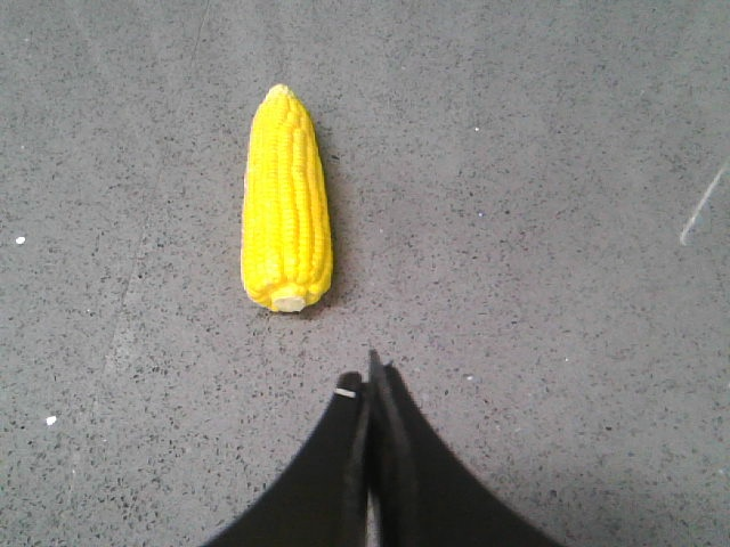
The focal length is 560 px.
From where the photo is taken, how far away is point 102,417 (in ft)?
0.972

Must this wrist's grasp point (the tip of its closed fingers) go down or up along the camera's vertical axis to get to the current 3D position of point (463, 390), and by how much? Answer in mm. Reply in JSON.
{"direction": "down", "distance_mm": 37}

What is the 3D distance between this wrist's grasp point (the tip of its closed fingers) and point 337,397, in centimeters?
2.0

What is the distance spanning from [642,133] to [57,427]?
0.413 meters

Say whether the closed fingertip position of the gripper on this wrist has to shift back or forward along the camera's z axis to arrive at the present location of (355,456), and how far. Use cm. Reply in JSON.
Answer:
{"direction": "back", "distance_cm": 3.5}

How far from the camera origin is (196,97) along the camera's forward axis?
444 mm

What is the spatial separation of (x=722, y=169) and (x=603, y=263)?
0.122 m

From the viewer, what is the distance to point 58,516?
10.59 inches

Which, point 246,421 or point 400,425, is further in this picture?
point 246,421

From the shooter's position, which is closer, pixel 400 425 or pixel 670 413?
pixel 400 425

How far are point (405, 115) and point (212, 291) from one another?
195mm

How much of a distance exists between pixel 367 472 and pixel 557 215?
30.6 cm

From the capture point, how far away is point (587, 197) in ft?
1.211

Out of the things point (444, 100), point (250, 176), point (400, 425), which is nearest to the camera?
point (400, 425)

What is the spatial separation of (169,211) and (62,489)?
17.7cm

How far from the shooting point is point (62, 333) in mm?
326

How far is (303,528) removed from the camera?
0.211 ft

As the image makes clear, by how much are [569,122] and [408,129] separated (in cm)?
11.7

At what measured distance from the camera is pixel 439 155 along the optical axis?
0.397 metres

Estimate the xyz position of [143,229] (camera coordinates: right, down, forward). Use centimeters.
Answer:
(-14.2, -2.0, 36.8)

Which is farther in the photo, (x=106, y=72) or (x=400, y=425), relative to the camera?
(x=106, y=72)

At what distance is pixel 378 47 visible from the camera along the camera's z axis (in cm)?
47.3

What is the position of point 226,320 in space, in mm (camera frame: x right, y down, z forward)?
(-79, 35, 327)

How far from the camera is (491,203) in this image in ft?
1.213

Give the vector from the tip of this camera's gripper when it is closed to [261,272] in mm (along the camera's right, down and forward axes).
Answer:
(-56, -25, 182)

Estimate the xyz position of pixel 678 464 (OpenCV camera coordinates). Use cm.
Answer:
(15.2, 9.8, 27.2)

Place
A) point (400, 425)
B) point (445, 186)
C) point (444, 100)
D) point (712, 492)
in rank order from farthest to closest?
point (444, 100)
point (445, 186)
point (712, 492)
point (400, 425)
